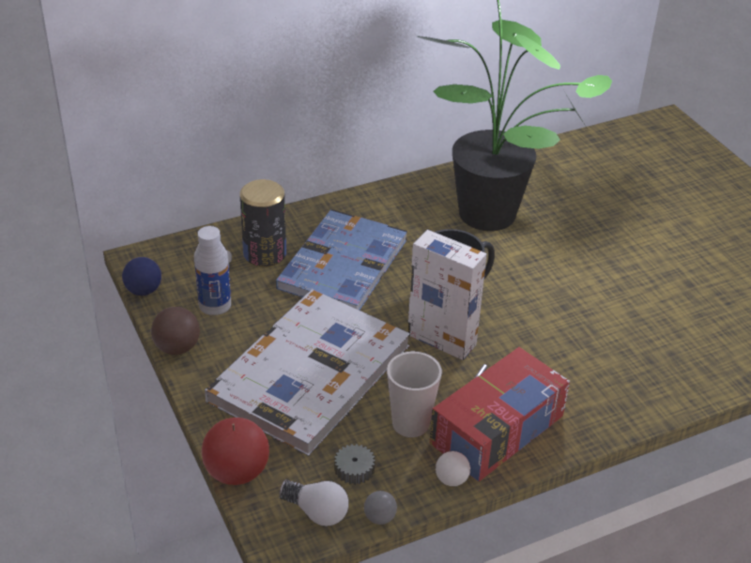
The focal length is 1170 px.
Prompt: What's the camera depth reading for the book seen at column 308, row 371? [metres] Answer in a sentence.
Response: The book seen at column 308, row 371 appears at a camera distance of 1.58 m.

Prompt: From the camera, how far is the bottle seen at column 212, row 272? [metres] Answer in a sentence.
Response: Relative to the camera, the bottle seen at column 212, row 272 sits at a depth of 1.65 m.

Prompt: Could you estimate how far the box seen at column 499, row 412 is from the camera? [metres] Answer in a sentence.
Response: The distance between the lens and the box seen at column 499, row 412 is 1.48 m.

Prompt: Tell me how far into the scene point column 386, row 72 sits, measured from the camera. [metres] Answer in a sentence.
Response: Point column 386, row 72 sits 1.97 m from the camera.

